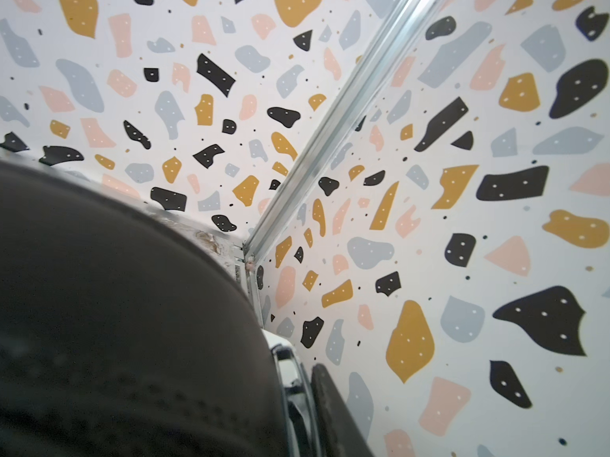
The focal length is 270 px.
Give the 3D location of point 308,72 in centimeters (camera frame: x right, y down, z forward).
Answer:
(0.3, -20.5, 37.7)

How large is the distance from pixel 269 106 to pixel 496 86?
26.2 centimetres

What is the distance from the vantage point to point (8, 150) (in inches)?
12.27

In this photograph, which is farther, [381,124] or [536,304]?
[381,124]

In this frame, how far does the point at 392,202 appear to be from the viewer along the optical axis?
316mm

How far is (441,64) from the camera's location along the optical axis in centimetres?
32.6

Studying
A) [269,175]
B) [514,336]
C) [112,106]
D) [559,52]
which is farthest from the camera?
[269,175]

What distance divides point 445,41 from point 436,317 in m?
0.294

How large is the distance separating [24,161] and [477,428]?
22.03 inches

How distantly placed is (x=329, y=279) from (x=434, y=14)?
33.8cm

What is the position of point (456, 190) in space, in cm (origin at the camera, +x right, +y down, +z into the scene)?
(13.9, -3.3, 26.6)

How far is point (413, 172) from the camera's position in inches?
12.13

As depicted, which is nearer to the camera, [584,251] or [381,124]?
[584,251]

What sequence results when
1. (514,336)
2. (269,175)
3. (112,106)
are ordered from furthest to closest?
(269,175), (112,106), (514,336)

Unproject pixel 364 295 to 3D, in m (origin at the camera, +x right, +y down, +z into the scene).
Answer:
(0.063, 0.069, 0.301)

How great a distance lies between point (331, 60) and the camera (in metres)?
0.378

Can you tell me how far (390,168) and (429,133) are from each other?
51 mm

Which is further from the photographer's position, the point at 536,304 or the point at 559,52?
the point at 559,52

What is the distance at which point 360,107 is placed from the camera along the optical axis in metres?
0.395

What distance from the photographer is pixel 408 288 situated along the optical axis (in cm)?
26.6

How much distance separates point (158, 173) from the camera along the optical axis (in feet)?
1.278

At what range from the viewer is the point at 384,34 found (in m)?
0.366

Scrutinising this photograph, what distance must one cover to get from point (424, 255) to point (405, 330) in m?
0.067
